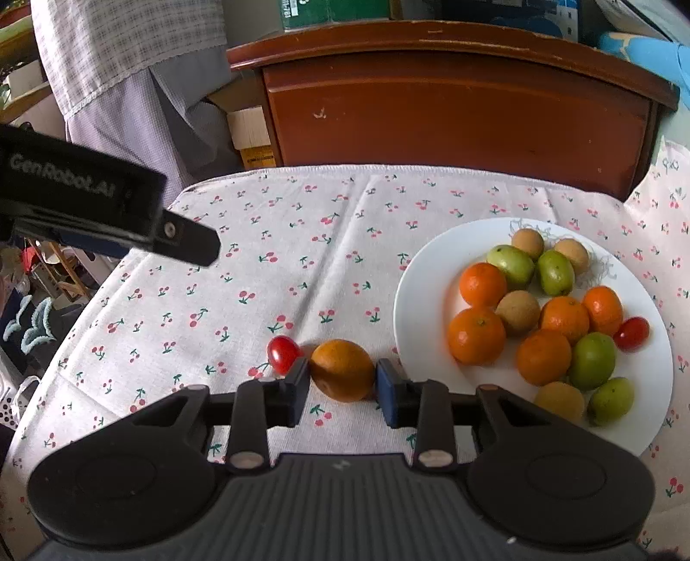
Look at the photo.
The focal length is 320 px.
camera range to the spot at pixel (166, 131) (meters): 0.424
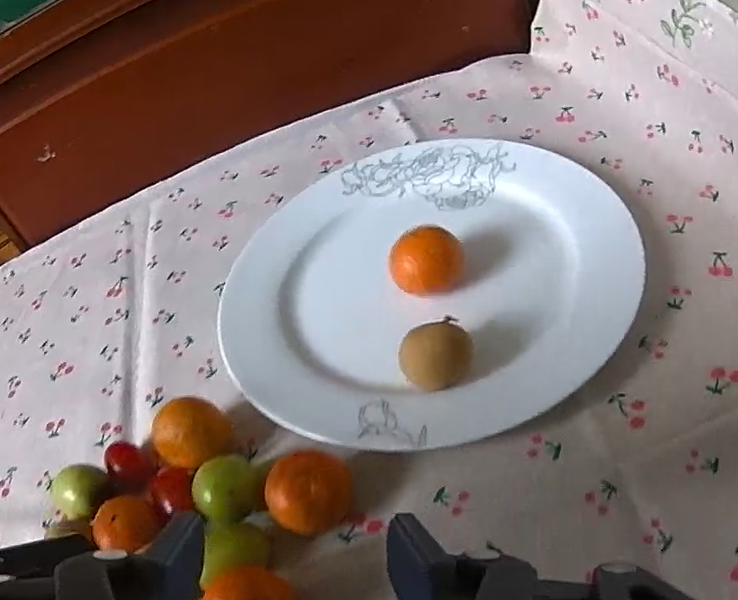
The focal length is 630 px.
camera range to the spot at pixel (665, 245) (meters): 0.281
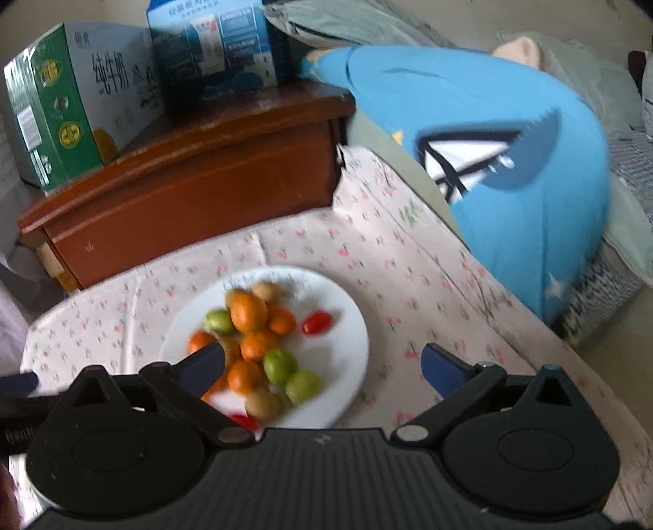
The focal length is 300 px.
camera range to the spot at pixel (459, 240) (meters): 0.225
